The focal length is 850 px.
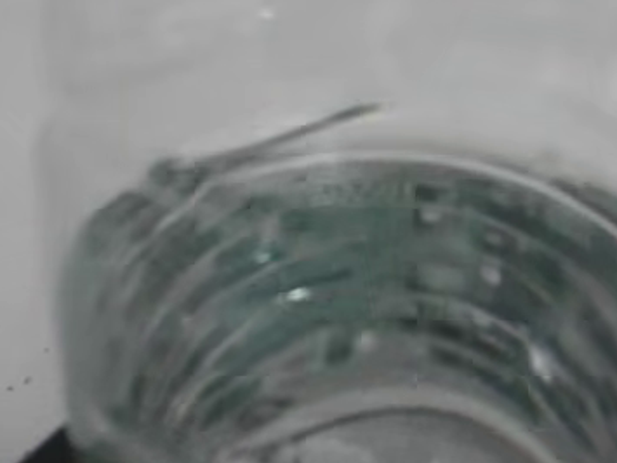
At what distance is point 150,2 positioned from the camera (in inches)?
15.50

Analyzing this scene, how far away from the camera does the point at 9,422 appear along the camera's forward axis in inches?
7.51

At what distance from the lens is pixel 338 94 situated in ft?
1.096

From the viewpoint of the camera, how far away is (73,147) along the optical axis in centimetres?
29.3

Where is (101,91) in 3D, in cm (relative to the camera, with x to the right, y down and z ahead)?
(-7.8, -5.3, 32.7)

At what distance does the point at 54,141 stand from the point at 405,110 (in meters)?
0.129

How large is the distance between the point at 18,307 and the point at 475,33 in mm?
243

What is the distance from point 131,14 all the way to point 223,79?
0.236 feet

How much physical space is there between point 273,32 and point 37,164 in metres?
0.137

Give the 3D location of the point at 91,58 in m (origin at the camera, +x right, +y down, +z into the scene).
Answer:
(-0.088, -0.070, 0.349)

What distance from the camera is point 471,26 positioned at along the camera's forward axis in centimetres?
38.5

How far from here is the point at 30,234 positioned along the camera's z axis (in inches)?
9.81

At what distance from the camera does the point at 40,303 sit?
0.737 ft

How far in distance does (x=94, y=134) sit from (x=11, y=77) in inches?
2.11

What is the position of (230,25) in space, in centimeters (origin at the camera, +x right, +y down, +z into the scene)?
(-3.5, -9.2, 37.8)

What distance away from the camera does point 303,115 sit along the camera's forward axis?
319 millimetres

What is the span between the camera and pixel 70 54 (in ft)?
1.157

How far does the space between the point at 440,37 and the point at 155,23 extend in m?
0.127
